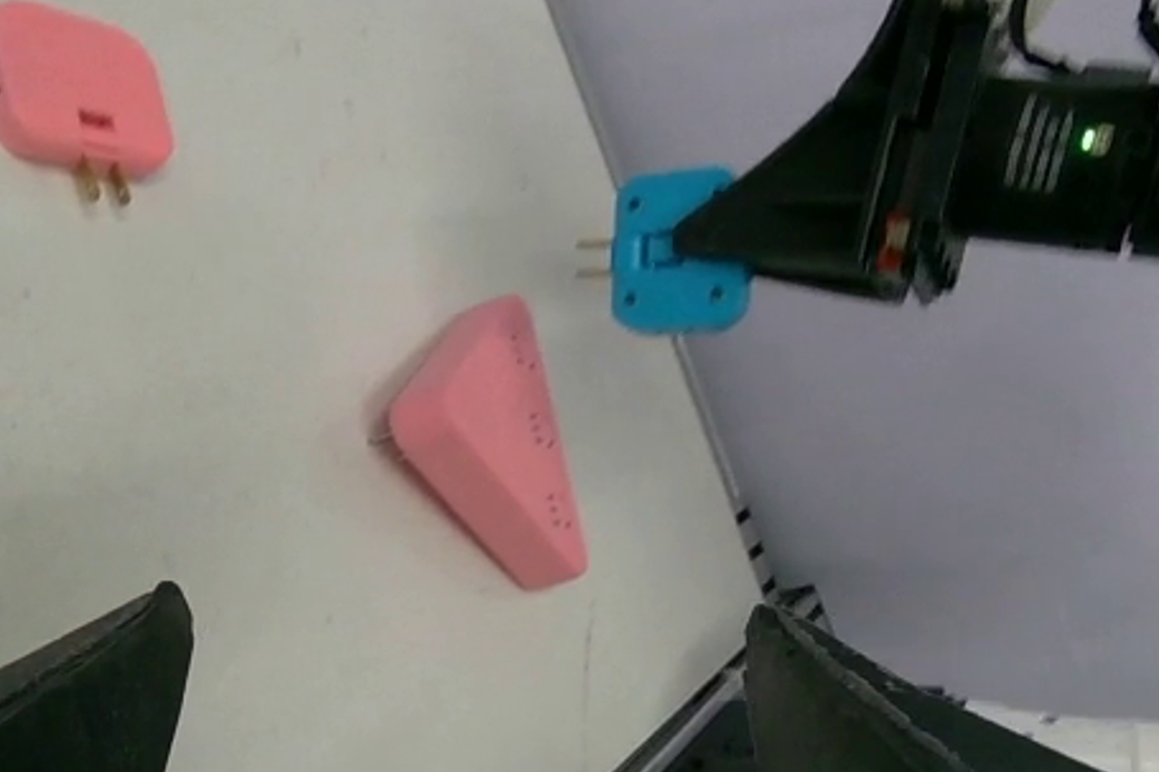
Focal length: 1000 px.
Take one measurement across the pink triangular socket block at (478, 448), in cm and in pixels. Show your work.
Physical size ≈ 12.4 cm
Opposite edges: (448, 327), (510, 574)
Size in the image = √((510 - 448)² + (574 - 327)²) = 255 px
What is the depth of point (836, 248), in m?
0.359
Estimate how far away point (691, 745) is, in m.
0.585
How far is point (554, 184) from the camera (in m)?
0.651
